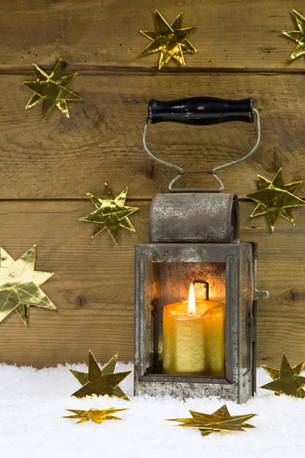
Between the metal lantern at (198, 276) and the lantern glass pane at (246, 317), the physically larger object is the metal lantern.
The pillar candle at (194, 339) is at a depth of 37.2 inches.
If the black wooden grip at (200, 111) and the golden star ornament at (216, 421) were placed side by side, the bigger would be the black wooden grip.
